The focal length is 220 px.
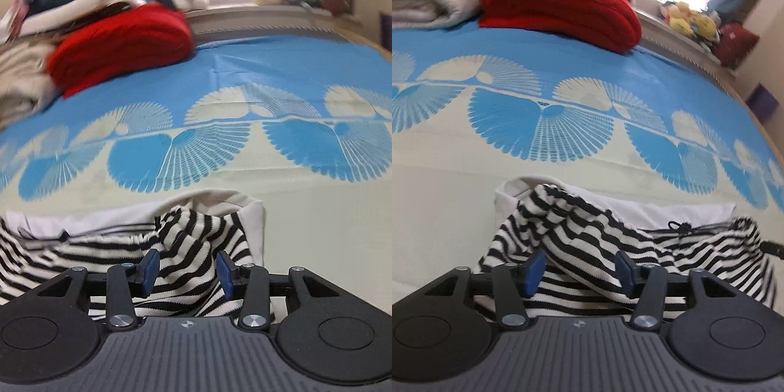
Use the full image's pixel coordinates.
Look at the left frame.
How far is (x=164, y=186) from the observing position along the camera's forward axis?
1.087 feet

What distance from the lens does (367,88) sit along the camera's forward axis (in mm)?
408

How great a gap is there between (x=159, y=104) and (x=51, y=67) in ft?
1.98

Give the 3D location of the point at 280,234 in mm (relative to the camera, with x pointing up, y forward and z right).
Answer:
(-43, 243, 97)

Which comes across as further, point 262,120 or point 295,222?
point 262,120

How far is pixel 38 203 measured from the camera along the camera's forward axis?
0.38m

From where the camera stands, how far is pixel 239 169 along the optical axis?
32.1 cm

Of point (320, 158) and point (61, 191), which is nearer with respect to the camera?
point (320, 158)

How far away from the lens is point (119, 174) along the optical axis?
37.4 cm

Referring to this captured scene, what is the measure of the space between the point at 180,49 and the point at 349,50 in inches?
26.15

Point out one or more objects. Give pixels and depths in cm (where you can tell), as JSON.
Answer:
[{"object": "white cloth", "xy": [256, 222]}, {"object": "beige folded blanket", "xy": [12, 88], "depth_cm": 69.8}]

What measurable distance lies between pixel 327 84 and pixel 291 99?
147mm

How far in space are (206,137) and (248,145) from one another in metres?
0.08

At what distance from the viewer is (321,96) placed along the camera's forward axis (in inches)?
16.11

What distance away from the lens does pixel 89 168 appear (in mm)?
412

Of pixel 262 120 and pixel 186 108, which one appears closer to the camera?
pixel 262 120

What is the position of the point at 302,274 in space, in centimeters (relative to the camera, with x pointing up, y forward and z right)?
(-3.2, 8.3, 4.5)

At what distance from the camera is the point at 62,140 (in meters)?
0.54
